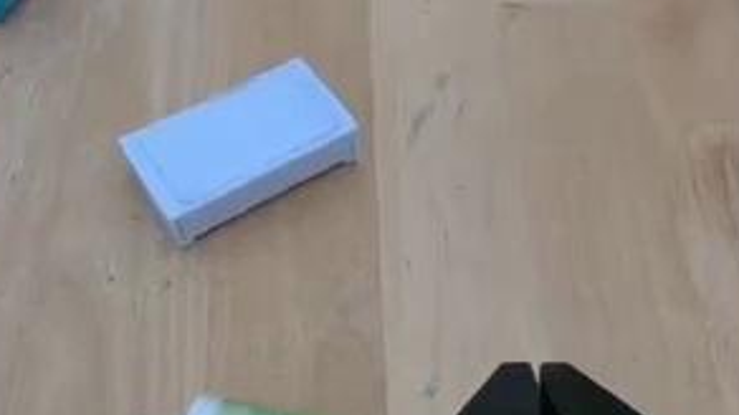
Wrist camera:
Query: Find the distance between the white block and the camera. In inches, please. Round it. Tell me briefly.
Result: Around 9 inches.
